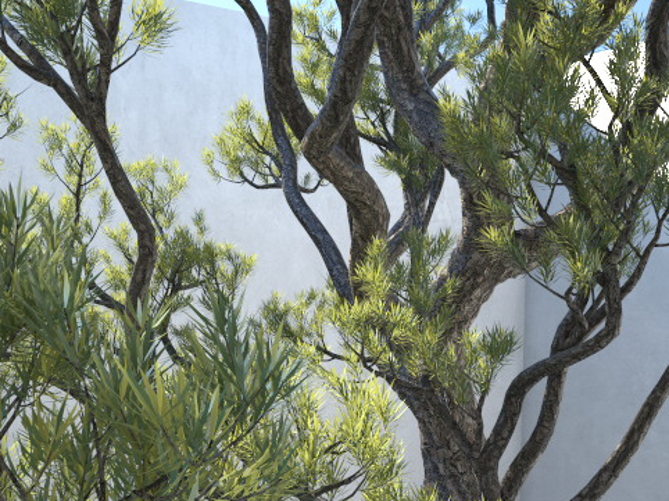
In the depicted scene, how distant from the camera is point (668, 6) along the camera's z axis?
1.84m

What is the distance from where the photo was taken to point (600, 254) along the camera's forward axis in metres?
1.50

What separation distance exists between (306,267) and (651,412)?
4048 mm

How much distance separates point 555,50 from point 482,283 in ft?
1.70

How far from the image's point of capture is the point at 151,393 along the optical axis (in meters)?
0.43

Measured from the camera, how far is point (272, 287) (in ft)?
17.9

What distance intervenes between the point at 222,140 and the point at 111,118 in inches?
93.8

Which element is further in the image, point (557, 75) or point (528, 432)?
point (528, 432)

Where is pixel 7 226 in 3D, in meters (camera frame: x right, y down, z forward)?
(-0.14, -0.01, 0.54)

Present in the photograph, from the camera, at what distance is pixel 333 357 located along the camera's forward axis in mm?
2458

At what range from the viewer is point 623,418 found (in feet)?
19.2

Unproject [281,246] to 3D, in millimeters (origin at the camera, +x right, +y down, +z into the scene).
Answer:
(-237, -17, 5491)

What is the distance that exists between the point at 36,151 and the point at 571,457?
2993 mm

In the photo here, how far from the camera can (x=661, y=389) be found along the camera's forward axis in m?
1.55

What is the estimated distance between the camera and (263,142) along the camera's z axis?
8.36 ft

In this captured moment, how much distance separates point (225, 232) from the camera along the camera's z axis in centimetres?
532

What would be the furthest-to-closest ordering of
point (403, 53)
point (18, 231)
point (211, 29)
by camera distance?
point (211, 29)
point (403, 53)
point (18, 231)

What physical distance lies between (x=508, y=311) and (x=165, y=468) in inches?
235

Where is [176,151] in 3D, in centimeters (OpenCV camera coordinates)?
(-66, -41, 520)

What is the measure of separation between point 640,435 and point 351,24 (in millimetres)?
623

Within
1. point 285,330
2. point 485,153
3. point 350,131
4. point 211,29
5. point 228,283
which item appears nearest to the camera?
point 485,153

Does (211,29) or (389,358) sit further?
(211,29)
